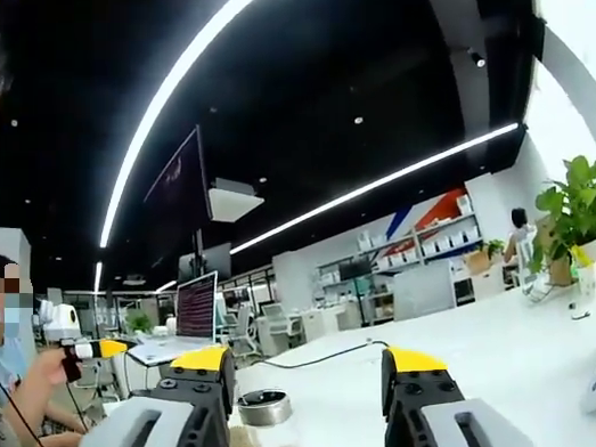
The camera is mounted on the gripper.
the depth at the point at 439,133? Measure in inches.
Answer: 124.7in
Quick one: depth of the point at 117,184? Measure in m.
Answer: 2.196m
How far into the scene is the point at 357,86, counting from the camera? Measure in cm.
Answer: 232.5cm
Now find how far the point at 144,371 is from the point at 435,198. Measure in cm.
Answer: 576.0cm
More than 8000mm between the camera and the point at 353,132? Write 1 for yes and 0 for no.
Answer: 0
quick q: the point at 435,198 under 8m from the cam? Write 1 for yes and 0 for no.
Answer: 1
